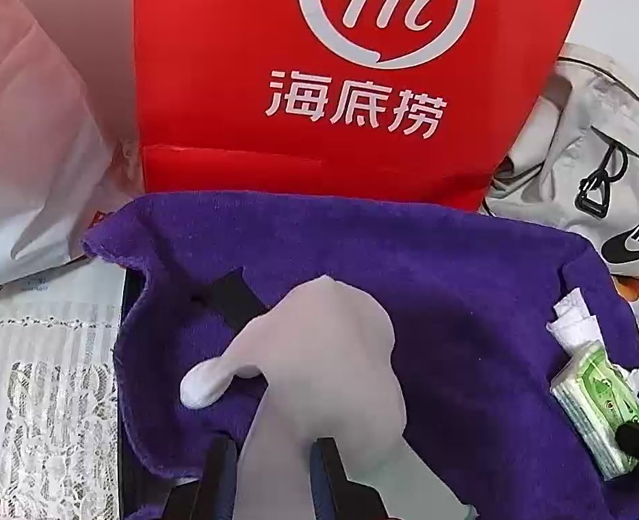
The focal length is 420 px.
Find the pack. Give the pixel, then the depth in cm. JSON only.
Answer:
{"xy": [601, 410], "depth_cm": 19.3}

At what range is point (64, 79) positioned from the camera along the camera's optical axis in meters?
0.164

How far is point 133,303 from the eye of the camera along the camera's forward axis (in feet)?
0.529

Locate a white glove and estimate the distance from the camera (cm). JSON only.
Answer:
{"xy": [334, 361], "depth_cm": 12.6}

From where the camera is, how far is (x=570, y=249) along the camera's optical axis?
290mm

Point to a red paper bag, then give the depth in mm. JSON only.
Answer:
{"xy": [347, 32], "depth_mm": 180}

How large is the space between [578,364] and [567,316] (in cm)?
5.4

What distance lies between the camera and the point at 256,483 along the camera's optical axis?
0.380ft

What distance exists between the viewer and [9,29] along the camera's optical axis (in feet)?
0.396

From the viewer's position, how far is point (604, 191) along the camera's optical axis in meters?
0.280

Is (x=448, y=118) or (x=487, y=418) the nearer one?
(x=487, y=418)

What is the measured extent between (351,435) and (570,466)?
0.525ft

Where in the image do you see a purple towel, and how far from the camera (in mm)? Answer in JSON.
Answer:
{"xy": [457, 292], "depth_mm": 255}

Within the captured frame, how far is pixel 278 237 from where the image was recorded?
0.228 metres

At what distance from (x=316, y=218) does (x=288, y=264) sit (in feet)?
0.098

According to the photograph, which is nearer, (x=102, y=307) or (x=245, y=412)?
(x=245, y=412)

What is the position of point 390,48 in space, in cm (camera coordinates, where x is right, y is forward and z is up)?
(3.7, 18.9, 10.6)

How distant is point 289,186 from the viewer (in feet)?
0.795

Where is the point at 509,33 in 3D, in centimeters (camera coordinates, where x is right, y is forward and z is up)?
(10.3, 18.6, 12.6)

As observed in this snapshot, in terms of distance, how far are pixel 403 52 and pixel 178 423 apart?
19.9 cm

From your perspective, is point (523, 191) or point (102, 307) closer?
point (102, 307)
